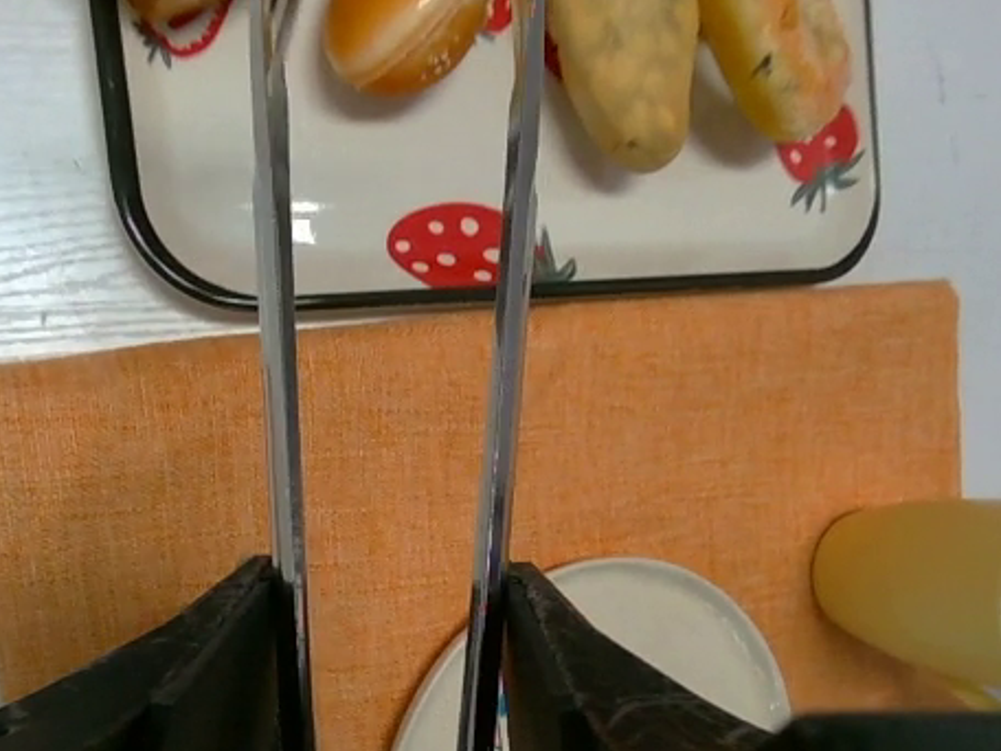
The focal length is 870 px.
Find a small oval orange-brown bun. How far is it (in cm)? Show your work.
Location: (407, 12)
Endpoints: (325, 20), (484, 20)
Size in the image = 484 − 325 = 159 px
True size ≈ 5.5 cm
Depth = focal length × true size ÷ size in the image = 870 × 5.5 ÷ 159 = 30.1 cm
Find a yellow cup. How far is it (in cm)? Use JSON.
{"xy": [993, 593], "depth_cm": 33.2}
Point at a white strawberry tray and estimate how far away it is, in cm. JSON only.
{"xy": [398, 183], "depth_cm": 33.2}
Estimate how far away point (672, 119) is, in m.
0.33
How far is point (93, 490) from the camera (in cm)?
27.7
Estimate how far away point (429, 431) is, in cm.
33.1
